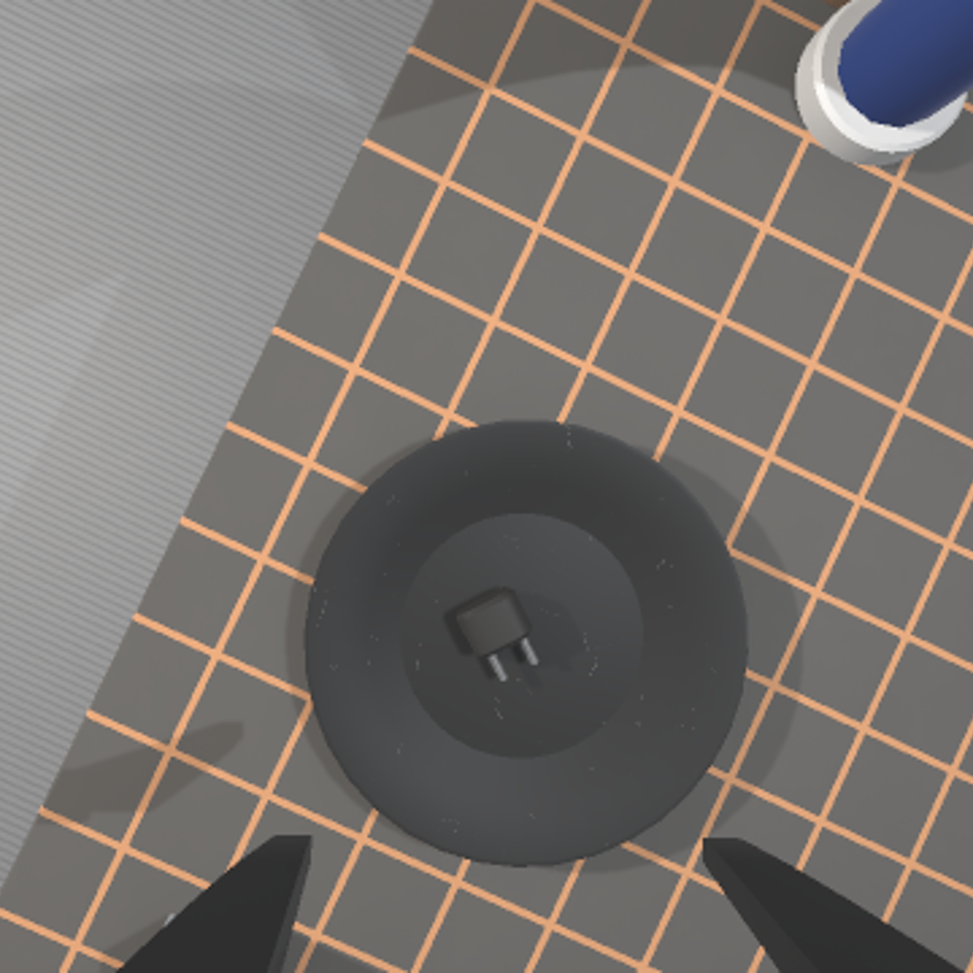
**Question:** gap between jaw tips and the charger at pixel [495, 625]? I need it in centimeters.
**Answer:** Roughly 22.8 centimeters.

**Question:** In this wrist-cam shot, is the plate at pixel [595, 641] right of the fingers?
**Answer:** Yep.

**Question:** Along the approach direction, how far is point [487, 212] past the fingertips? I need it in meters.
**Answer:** Roughly 0.257 meters.

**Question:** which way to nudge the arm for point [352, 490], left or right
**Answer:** Left.

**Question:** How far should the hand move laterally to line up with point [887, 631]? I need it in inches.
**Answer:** Right 10.0 inches.

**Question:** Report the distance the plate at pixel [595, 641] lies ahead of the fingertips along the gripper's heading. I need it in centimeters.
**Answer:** Roughly 25.2 centimeters.

